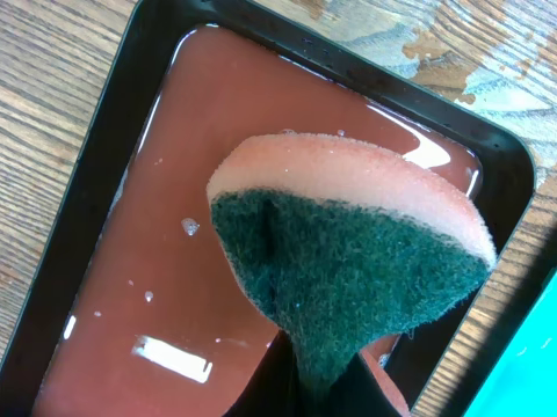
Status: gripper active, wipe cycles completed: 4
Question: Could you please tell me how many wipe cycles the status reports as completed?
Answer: 4 wipe cycles

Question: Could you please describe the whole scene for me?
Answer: A dark gripper pinches a green and pink sponge above a black rectangular tray holding reddish-brown liquid with a few bubbles. The tray rests on a wood-grain surface that looks wet near the top right. Part of a bright turquoise object shows at the lower right edge.

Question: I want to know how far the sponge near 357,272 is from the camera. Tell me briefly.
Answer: Roughly 62 mm from the viewpoint.

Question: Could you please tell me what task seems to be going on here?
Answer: A sponge is being held over a shallow tray of liquid, seemingly to soak it or wipe the tray.

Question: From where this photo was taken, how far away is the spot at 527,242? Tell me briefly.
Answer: 204 mm or so.

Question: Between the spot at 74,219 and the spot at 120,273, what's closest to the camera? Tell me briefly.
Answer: The spot at 74,219.

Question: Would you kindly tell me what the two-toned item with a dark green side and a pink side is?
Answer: It is a scrubbing sponge with a rough green layer and a soft pink layer.

